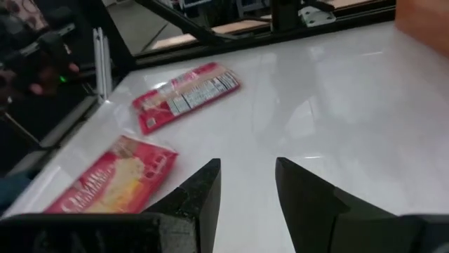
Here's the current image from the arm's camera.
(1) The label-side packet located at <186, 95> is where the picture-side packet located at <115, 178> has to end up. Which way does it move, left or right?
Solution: Right.
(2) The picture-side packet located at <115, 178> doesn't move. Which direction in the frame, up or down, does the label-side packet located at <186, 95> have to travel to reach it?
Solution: Down.
